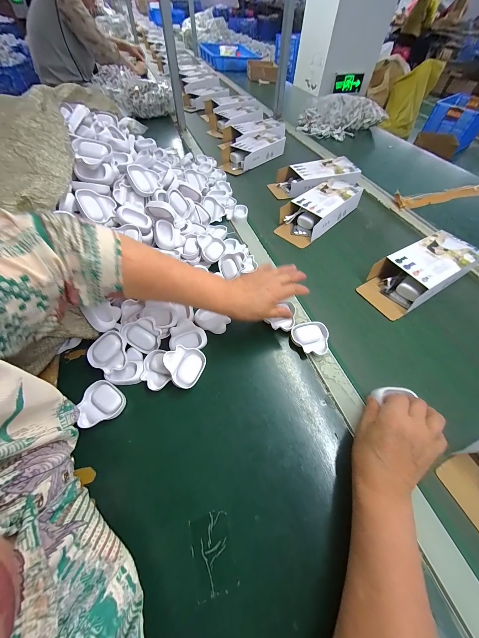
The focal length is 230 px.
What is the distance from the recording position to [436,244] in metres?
0.469

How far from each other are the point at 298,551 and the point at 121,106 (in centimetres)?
141.3

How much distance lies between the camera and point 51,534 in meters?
0.197

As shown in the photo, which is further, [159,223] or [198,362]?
[159,223]

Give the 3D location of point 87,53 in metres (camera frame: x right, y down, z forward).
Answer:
(-0.747, -1.303, 1.130)

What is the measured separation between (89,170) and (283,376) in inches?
19.23

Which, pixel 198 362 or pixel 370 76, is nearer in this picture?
pixel 198 362

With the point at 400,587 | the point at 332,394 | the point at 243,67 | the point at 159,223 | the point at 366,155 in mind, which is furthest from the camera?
the point at 243,67

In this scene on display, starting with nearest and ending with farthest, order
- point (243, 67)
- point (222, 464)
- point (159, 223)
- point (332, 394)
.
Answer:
point (222, 464) → point (332, 394) → point (159, 223) → point (243, 67)

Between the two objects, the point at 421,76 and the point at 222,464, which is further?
the point at 421,76

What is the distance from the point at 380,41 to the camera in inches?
65.27

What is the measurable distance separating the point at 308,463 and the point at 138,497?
221 millimetres

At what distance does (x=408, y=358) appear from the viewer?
1.295 feet

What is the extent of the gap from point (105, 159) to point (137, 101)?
80.1cm

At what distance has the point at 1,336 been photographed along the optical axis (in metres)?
0.216

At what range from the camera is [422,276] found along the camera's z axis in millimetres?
422

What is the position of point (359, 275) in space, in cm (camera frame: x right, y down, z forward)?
(26.5, -9.7, 50.9)

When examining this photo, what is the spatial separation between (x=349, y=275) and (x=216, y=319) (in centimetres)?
31.2

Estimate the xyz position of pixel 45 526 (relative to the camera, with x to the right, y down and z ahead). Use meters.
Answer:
(-0.168, 0.180, 0.200)

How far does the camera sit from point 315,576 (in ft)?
0.811

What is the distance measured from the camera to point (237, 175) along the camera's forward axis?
2.463 feet

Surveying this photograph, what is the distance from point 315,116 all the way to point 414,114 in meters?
1.718

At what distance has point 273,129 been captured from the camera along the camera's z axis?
83.9 cm
